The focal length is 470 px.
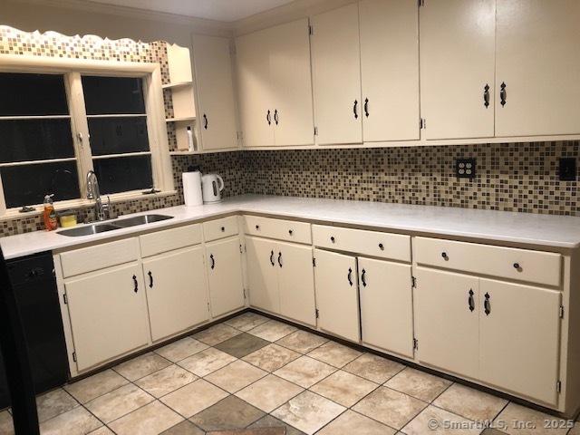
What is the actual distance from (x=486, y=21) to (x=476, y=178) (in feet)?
3.07

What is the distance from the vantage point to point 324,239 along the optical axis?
10.3 ft

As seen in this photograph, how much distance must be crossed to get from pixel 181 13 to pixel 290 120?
112 centimetres

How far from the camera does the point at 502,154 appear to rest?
9.32 ft

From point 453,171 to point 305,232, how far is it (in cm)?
105

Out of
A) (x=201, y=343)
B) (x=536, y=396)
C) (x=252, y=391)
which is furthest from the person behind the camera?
(x=201, y=343)

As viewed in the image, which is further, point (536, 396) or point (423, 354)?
point (423, 354)

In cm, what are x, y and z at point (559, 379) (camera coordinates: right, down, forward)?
(126, 75, 221)

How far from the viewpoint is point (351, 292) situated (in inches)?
120

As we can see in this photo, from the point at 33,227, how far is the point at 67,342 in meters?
0.88

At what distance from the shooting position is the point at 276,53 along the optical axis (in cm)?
366

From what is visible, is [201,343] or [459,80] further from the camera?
[201,343]

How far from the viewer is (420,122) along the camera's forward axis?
9.50 feet

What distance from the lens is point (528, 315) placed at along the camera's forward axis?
2.25m

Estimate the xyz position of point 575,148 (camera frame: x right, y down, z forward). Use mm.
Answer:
(1542, -374, 2553)

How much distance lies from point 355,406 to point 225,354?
1.05m

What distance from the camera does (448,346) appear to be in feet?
8.50

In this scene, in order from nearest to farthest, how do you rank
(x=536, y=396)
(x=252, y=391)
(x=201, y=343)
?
(x=536, y=396)
(x=252, y=391)
(x=201, y=343)

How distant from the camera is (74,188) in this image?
355cm

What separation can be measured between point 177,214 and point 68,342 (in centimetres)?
117

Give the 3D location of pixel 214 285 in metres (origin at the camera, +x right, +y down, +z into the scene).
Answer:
(-0.58, 0.52, 3.62)

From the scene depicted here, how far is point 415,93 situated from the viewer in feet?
9.46

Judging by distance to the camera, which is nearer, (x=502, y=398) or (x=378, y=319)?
(x=502, y=398)
